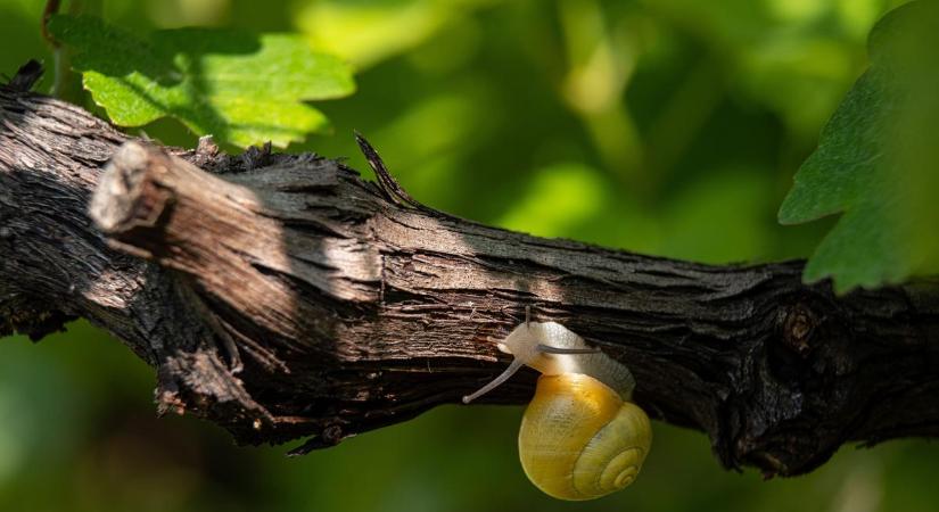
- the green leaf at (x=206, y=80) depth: 23.8 cm.
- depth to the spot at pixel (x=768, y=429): 21.5 cm.
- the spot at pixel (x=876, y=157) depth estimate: 19.4 cm.
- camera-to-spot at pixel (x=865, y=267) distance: 18.4 cm.
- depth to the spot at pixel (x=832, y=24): 28.9 cm.
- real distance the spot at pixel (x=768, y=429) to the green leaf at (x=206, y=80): 10.2 cm.
